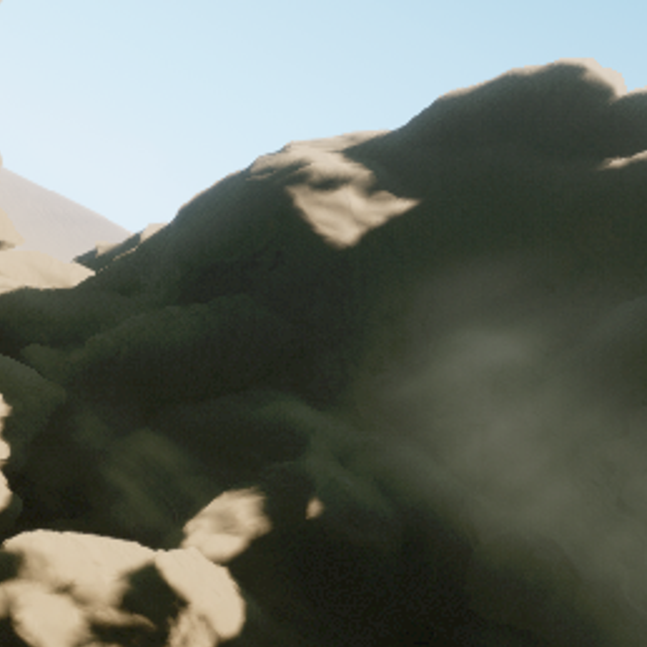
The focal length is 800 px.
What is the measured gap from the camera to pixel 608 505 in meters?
39.6

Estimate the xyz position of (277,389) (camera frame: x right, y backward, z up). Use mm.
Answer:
(-2676, -44546, -3785)

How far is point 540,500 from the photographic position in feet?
129

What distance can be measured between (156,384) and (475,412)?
16614mm

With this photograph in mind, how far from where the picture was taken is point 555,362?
141 ft

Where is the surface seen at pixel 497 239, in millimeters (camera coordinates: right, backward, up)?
(9041, -49226, 4019)

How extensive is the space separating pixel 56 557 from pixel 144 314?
22842 millimetres

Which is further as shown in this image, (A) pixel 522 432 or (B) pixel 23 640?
(A) pixel 522 432

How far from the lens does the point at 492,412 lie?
139 ft

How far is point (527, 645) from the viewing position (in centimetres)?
3438

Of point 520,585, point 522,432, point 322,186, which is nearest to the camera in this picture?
point 520,585

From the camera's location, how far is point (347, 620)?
32295 mm

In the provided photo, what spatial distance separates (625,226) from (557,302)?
192 inches

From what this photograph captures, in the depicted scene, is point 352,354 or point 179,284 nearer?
point 352,354

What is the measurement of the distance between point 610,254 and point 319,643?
27470 millimetres

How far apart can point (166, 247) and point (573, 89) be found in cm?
2589

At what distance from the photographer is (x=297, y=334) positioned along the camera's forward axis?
154 ft

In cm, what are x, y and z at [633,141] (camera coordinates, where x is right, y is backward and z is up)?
(1678, -5363, 943)

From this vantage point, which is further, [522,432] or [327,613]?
[522,432]

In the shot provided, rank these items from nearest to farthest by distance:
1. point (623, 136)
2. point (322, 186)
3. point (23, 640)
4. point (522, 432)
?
point (23, 640), point (522, 432), point (322, 186), point (623, 136)

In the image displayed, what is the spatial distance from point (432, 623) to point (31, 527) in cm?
1998

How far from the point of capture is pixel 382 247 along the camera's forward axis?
47471 mm

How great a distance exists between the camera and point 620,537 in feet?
125
